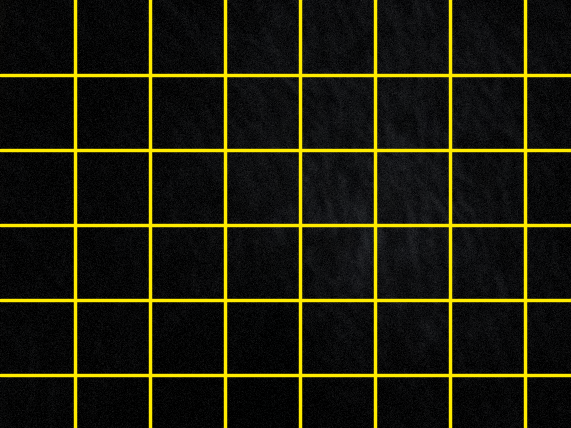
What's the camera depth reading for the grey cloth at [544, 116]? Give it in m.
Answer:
0.112 meters
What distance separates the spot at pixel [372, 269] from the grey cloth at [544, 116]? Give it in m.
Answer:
0.036 meters
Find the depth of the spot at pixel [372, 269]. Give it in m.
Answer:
0.103 meters
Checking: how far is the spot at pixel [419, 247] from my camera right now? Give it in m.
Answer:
0.105 meters
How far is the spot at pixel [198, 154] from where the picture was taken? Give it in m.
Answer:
0.122 meters
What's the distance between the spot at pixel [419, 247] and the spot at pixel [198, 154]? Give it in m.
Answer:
0.037 meters
